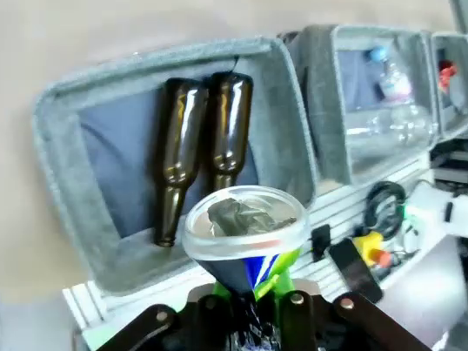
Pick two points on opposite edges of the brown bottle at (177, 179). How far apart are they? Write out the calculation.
Real span ≈ 19.8 cm
Opposite edges: (170, 247), (188, 79)
Span in the image = √((188 − 170)² + (247 − 79)²) = 169 px
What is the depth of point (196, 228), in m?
0.115
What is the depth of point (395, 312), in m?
0.733
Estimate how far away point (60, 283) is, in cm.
36.1
